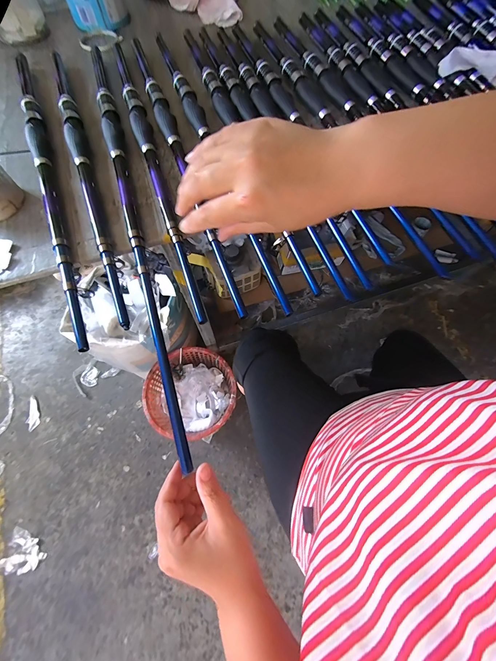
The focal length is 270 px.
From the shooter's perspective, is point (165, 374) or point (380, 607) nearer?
point (380, 607)

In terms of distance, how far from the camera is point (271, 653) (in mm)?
225

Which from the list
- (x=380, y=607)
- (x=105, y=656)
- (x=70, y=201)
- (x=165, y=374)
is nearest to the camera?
(x=380, y=607)

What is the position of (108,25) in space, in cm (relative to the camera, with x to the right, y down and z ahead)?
(-31.4, -68.9, 60.4)

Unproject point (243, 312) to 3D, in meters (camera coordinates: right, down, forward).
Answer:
(-0.005, -0.022, 0.325)

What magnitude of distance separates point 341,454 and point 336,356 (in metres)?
0.821

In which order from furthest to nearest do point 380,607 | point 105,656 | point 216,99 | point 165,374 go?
point 105,656, point 216,99, point 165,374, point 380,607

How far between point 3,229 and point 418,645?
0.607m

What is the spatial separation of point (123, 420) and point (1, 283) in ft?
2.700

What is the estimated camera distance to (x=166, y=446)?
1.030 metres

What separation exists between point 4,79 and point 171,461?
1.110 m

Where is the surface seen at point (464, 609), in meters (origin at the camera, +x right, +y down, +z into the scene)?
(0.123, 0.158, 0.152)

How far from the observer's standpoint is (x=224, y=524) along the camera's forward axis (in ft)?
0.765

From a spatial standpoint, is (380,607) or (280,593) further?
(280,593)

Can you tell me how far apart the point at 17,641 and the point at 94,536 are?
0.297 meters

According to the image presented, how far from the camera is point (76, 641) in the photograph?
2.640ft

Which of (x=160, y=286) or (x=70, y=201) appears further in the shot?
(x=160, y=286)

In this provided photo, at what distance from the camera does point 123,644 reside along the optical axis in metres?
0.815

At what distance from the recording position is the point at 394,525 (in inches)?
7.61

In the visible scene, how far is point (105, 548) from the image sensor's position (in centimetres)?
89.7

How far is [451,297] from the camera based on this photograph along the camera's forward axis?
4.164 ft

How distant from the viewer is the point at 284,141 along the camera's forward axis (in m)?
0.179

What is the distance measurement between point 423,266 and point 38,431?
174.3cm
